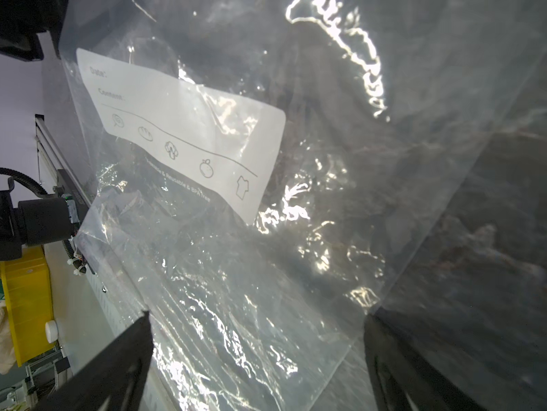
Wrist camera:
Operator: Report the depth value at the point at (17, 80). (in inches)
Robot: around 17.0 in
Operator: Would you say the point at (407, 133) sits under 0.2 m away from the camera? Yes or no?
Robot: yes
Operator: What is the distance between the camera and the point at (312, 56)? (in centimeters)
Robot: around 9.5 cm
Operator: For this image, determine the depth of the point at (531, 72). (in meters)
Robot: around 0.065 m
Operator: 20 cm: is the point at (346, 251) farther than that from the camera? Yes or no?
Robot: no
